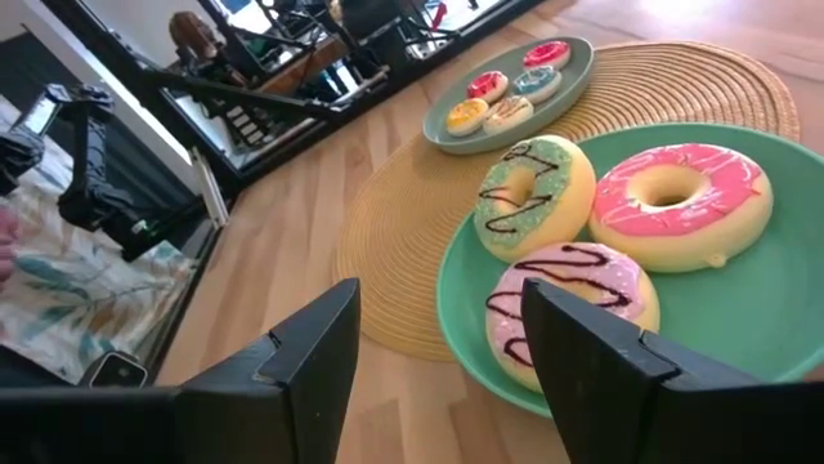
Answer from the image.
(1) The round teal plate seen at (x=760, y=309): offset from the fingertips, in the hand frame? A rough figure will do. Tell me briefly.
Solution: Roughly 0.14 m right, 0.04 m down and 0.06 m forward.
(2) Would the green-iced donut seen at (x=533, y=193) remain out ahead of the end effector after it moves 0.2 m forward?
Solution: nope
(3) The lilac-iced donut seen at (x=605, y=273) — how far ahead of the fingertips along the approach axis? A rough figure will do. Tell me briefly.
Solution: 0.08 m forward.
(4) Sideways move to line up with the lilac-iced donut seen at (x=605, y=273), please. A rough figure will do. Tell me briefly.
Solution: Probably 0.08 m right.
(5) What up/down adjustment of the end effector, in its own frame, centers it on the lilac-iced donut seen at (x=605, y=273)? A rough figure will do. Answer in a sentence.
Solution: In gripper coordinates, the vertical correction needed to align with the lilac-iced donut seen at (x=605, y=273) is 0.03 m down.
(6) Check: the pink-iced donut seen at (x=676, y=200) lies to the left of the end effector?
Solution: nope
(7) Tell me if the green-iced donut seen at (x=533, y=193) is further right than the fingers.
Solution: yep
